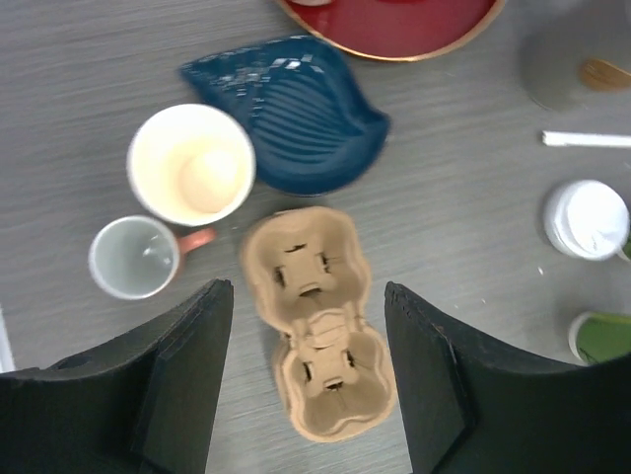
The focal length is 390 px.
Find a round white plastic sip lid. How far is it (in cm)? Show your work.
Location: (596, 212)
Endpoints: (596, 181), (596, 259)
Span in pixels = 259 − 181 = 78 px
Real span ≈ 8.9 cm
Depth = focal length × real span / span in pixels = 390 × 8.9 / 78 = 44.5 cm
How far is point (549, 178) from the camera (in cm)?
46.0
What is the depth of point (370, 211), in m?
0.432
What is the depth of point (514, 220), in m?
0.454
